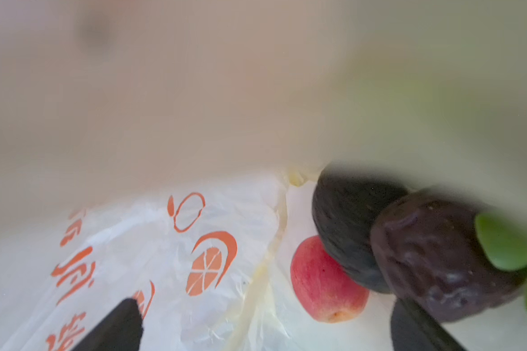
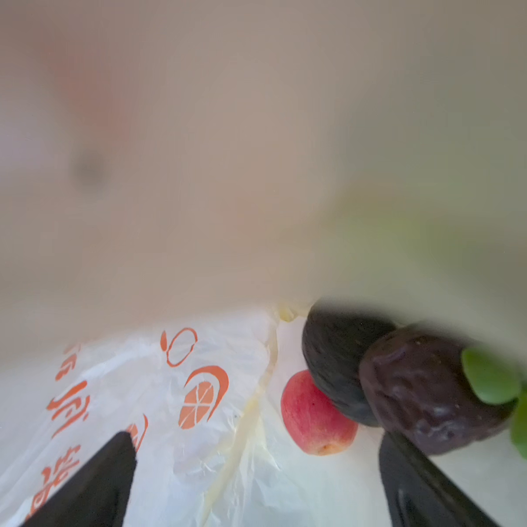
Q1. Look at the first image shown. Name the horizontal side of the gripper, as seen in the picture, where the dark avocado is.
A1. Right.

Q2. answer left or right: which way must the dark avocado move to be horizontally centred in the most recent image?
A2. Left.

